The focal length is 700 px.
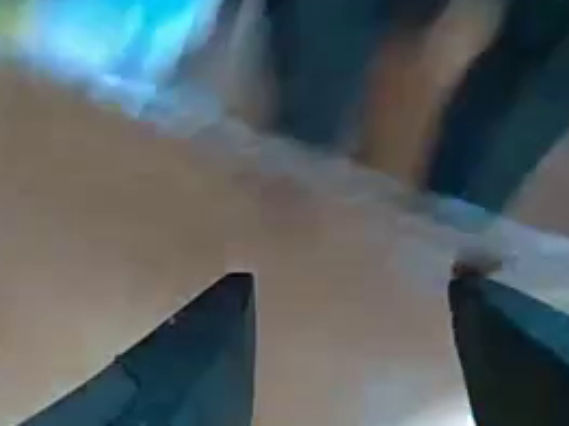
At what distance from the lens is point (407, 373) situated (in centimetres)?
33.1

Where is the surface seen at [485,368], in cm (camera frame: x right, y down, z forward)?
(2.7, 2.1, 9.4)

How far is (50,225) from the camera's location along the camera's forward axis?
11.32 inches

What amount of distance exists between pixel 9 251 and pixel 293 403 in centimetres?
12.9

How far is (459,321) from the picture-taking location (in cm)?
10.5

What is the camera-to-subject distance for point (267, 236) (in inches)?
13.17

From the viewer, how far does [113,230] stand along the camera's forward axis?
299 mm

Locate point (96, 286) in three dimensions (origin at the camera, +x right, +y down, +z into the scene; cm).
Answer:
(-7.5, 2.9, 28.2)

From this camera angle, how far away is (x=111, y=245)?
0.971 ft

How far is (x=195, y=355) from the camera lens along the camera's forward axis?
0.250ft

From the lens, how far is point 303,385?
0.302m

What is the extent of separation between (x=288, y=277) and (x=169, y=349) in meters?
0.252

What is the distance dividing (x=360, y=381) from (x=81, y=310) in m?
0.126

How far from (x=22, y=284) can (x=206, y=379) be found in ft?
0.716

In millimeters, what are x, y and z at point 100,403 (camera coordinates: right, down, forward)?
(-17, 18, 66)

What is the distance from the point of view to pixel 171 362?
74 millimetres
